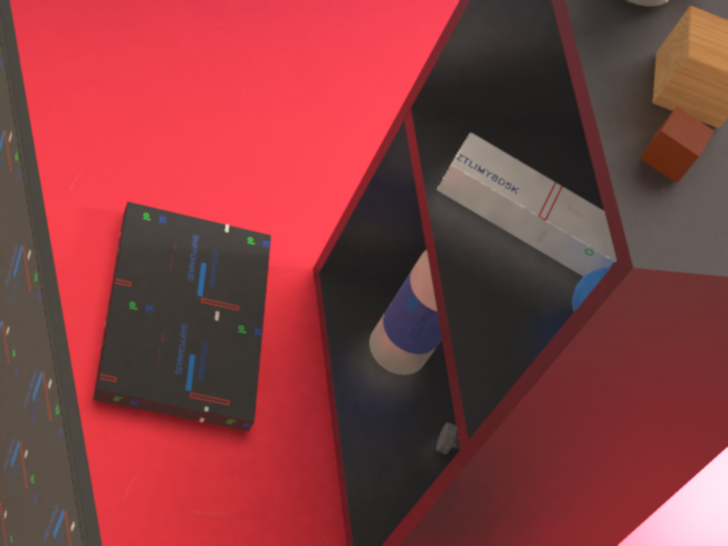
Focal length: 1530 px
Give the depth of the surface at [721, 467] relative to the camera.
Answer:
1.58 meters
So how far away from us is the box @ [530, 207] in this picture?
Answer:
1.26 meters
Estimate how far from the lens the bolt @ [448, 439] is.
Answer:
1.44 meters
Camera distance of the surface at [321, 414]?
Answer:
1.46 meters
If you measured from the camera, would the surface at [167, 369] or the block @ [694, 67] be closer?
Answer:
the block @ [694, 67]
